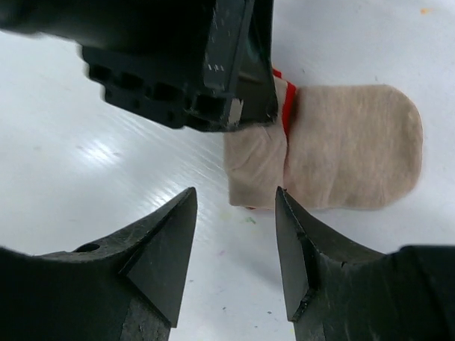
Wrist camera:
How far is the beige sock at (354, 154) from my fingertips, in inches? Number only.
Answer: 3.7
